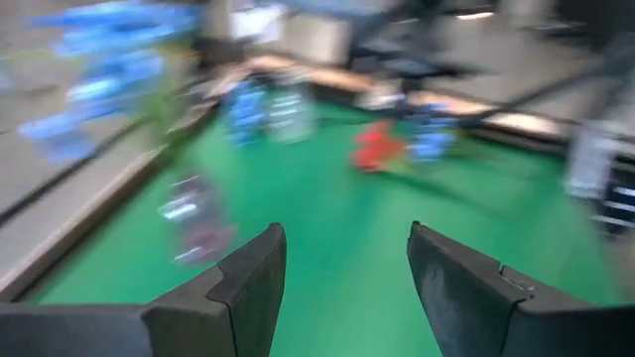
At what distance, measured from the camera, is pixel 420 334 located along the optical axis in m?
0.369

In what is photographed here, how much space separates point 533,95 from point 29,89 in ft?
9.205

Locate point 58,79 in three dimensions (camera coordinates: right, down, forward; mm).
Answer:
(-1825, -709, 2213)

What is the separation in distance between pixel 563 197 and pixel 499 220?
0.545ft

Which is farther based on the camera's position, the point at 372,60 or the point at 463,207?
the point at 372,60

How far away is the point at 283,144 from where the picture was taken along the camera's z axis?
1.980ft

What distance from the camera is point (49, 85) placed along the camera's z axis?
2161mm

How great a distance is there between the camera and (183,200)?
350mm

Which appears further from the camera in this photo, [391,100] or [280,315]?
[391,100]

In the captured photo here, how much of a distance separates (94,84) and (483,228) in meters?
0.521

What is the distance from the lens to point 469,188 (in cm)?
56.5

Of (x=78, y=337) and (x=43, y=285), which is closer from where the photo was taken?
(x=78, y=337)

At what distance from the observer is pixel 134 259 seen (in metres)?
0.401

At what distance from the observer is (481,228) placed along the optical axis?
1.642 ft

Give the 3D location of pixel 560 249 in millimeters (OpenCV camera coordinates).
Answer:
(367, 104, 487)

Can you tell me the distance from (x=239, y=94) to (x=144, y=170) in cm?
23.6

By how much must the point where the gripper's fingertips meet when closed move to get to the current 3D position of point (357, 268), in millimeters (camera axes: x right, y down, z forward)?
(39, 95, 315)

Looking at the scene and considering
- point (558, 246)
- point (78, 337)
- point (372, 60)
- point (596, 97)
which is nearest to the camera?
point (78, 337)

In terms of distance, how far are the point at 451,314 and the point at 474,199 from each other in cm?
52.3

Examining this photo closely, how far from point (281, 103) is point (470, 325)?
536 millimetres

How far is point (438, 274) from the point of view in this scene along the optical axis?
8.4 centimetres

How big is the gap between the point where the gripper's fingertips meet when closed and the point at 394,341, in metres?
0.308

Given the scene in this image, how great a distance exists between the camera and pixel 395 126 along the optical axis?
26.94 inches

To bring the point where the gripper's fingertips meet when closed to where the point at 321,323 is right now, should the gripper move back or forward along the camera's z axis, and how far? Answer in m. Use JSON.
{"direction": "forward", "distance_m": 0.258}

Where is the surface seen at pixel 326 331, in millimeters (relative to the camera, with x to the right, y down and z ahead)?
(7, 169, 361)

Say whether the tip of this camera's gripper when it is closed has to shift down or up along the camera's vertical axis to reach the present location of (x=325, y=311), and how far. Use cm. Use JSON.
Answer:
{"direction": "down", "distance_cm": 13.4}

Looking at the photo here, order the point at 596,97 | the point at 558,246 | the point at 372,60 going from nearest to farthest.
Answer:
the point at 558,246, the point at 596,97, the point at 372,60
